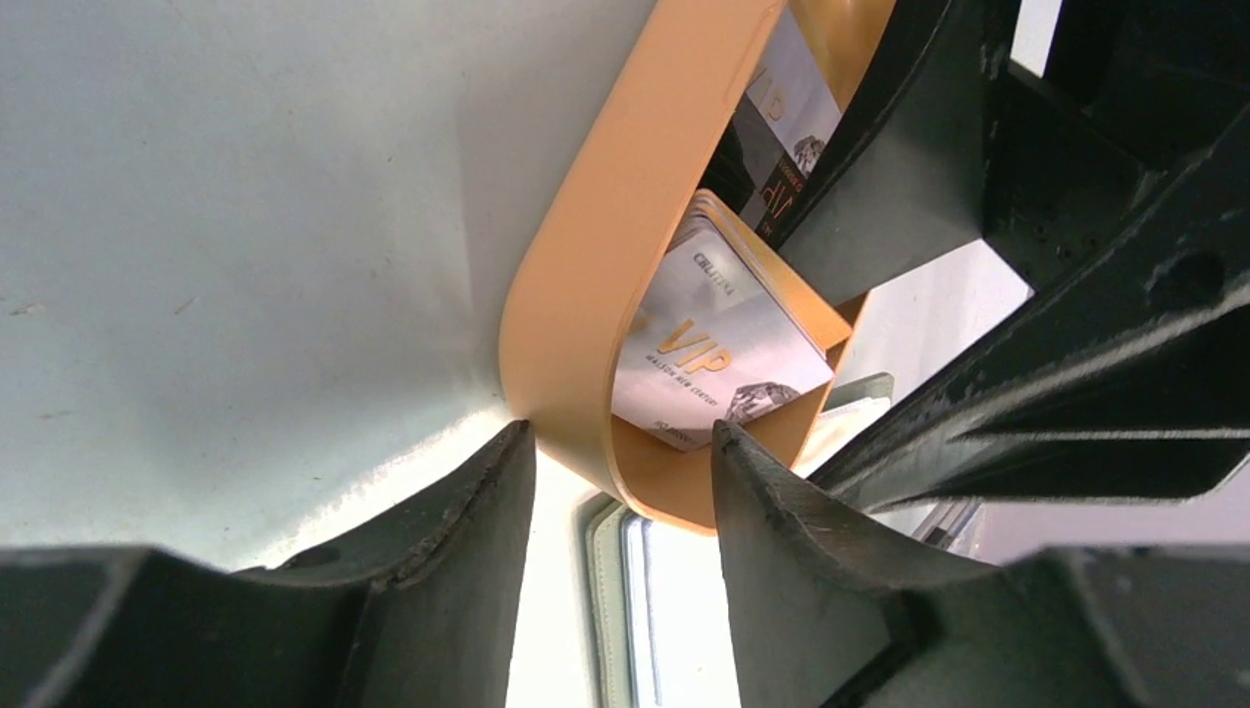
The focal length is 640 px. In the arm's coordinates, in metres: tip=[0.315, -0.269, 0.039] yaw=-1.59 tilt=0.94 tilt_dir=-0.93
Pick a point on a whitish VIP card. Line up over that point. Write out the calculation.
Whitish VIP card: pixel (723, 347)
Where the gripper would land: (538, 395)
Gap right in the picture: about 0.036 m
Gap up in the picture: about 0.013 m
Picture right, in the arm's axes = (cos(yaw), sin(yaw)) = (cos(-1.59), sin(-1.59)) = (-0.019, -1.000)
Picture up, in the arm's axes = (-sin(yaw), cos(yaw)) = (1.000, -0.019)
Move = gap right * picture right + gap up * picture up = 0.036 * (-0.019, -1.000) + 0.013 * (1.000, -0.019) = (0.012, -0.036) m
New position = tip + move = (0.315, -0.269) + (0.012, -0.036) = (0.327, -0.305) m
Length of the move = sqrt(0.012^2 + (-0.036)^2) = 0.038 m
Already lined up (within 0.02 m)? 0.038 >= 0.02, so no
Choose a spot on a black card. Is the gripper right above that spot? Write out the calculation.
Black card: pixel (781, 162)
Where the gripper would land: (538, 395)
Gap right in the picture: about 0.084 m
Gap up in the picture: about 0.057 m
Picture right, in the arm's axes = (cos(yaw), sin(yaw)) = (cos(-1.59), sin(-1.59)) = (-0.019, -1.000)
Picture up, in the arm's axes = (-sin(yaw), cos(yaw)) = (1.000, -0.019)
Move = gap right * picture right + gap up * picture up = 0.084 * (-0.019, -1.000) + 0.057 * (1.000, -0.019) = (0.055, -0.085) m
New position = tip + move = (0.315, -0.269) + (0.055, -0.085) = (0.370, -0.354) m
Length of the move = sqrt(0.055^2 + (-0.085)^2) = 0.101 m
Lined up (within 0.02 m)? 0.101 >= 0.02, so no
